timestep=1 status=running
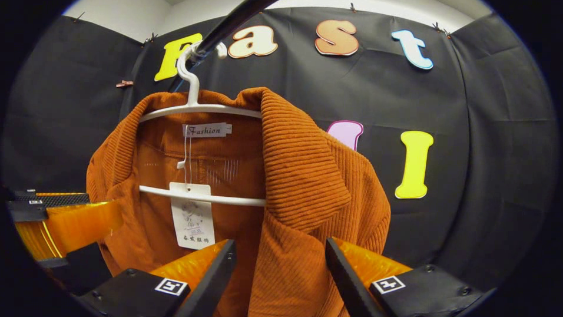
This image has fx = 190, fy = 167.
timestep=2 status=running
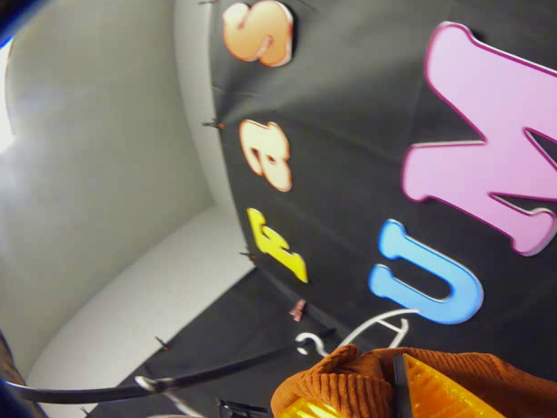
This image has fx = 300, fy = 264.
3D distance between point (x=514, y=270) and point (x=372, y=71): 49cm
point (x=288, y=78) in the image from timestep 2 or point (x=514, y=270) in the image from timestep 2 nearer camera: point (x=514, y=270) in the image from timestep 2
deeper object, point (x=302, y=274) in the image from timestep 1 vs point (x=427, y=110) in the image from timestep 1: point (x=427, y=110) in the image from timestep 1
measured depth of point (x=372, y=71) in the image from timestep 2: 42cm
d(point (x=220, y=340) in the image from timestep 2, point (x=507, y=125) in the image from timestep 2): 152cm
